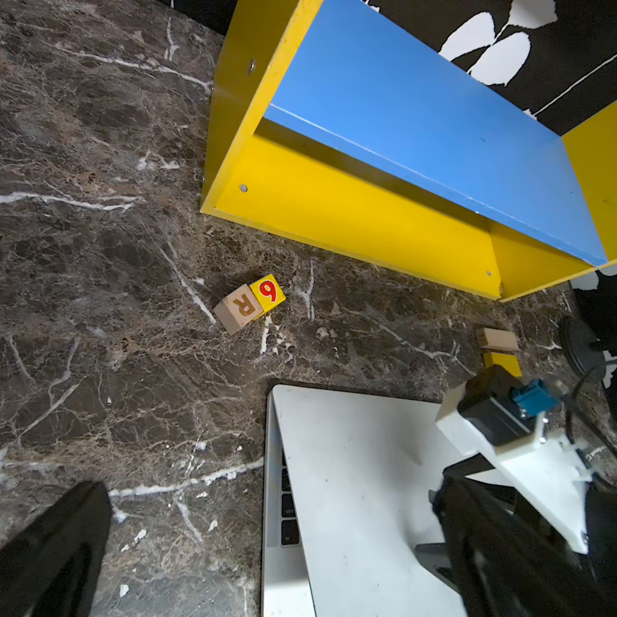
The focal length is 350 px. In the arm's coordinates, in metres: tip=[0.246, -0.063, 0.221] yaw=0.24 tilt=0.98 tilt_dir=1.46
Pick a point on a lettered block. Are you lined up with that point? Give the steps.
Lettered block: pixel (239, 307)
Going straight down, the gripper lands at: (150, 476)
Offset right in the picture ~ 0.053 m
Offset up in the picture ~ 0.130 m
Picture right, in the arm's axes = (cos(yaw), sin(yaw)) = (cos(0.24), sin(0.24)) = (0.971, 0.238)
Picture up, in the arm's axes = (-sin(yaw), cos(yaw)) = (-0.238, 0.971)
Move = offset right * picture right + offset up * picture up = 0.053 * (0.971, 0.238) + 0.130 * (-0.238, 0.971) = (0.021, 0.139) m
Goal = tip + move = (0.246, -0.063) + (0.021, 0.139) = (0.267, 0.076) m
Length of the move = sqrt(0.021**2 + 0.139**2) = 0.141 m
Lined up (within 0.02 m)? 0.141 >= 0.02, so no
